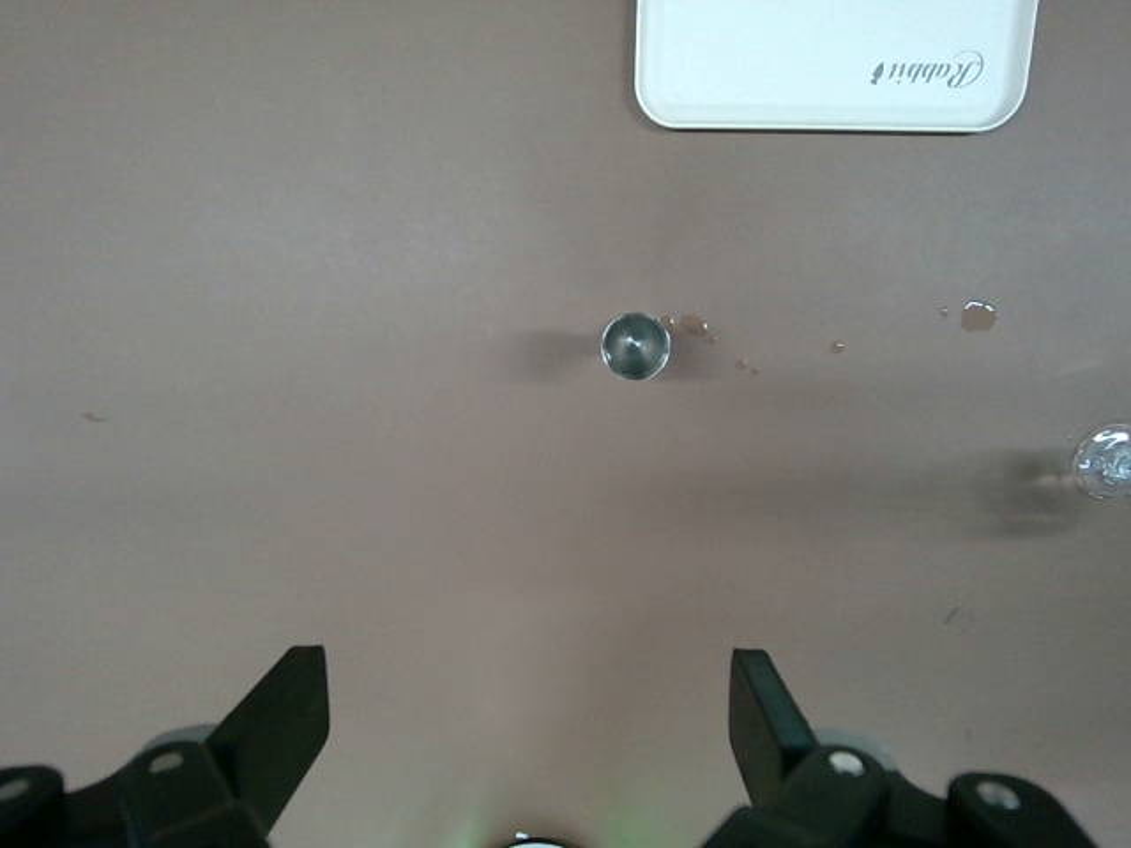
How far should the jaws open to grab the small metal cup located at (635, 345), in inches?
1.9
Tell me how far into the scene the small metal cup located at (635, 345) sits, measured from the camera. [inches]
19.0
